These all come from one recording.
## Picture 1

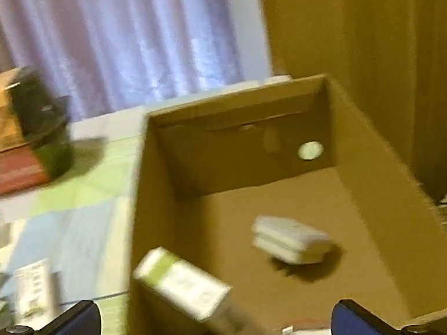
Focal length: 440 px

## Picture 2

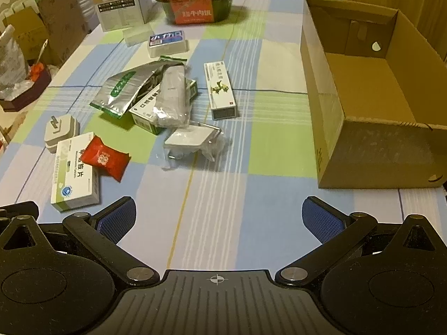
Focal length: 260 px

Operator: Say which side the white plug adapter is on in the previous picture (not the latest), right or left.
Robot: right
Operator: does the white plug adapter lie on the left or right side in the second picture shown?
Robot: left
